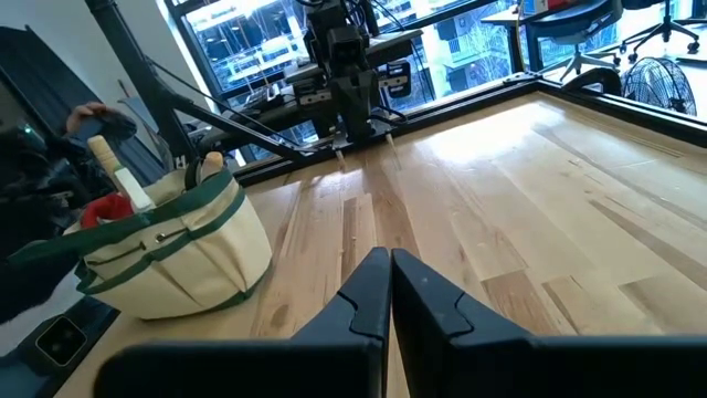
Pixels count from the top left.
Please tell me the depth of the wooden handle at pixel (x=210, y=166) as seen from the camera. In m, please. about 0.381 meters
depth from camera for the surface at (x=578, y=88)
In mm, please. about 595 millimeters
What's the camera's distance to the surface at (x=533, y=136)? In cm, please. about 53.3 centimeters
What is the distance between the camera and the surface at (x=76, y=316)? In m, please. about 0.425 meters
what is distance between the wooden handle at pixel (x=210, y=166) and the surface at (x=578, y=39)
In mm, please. about 3615 millimeters
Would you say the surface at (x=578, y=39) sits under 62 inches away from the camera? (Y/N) N
